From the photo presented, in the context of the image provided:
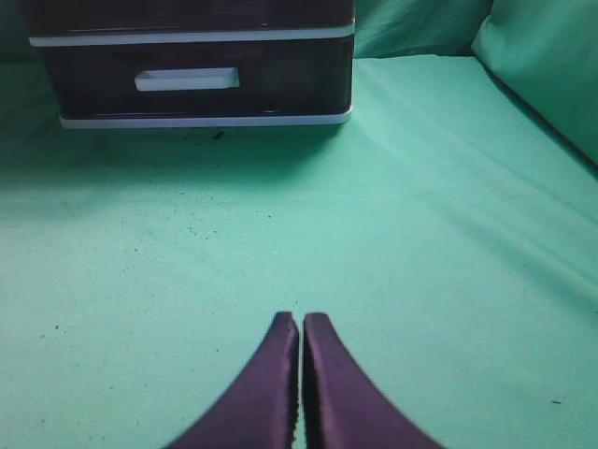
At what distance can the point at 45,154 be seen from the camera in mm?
489

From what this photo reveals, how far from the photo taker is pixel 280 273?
1.048 feet

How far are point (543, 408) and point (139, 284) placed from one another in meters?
0.254

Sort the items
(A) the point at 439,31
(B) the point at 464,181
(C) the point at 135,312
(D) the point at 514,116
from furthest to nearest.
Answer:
(A) the point at 439,31 > (D) the point at 514,116 > (B) the point at 464,181 > (C) the point at 135,312

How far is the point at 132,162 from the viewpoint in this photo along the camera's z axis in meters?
0.463

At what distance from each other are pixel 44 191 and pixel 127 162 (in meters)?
0.079

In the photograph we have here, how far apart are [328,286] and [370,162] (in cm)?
16.2

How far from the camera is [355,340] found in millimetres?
270

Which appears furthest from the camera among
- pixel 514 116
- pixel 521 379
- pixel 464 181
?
pixel 514 116

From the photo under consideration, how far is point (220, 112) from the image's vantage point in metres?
0.503

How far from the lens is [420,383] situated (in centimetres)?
24.6

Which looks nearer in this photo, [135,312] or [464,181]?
[135,312]

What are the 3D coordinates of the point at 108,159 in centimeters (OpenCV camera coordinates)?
(-19.6, -4.9, 47.1)

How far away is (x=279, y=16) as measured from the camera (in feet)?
1.412

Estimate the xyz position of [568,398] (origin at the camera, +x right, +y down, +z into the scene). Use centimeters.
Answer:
(13.5, 9.6, 23.3)

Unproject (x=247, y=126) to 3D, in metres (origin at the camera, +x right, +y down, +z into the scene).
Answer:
(-0.060, -0.089, 0.507)

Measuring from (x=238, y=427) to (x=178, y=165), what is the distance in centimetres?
40.6

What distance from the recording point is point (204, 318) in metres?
0.293

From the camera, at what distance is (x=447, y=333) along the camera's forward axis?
27.0cm

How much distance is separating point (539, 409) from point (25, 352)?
0.291 m

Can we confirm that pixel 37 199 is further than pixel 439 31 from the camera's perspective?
No

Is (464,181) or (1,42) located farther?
(1,42)

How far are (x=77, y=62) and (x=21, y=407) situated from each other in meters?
0.360
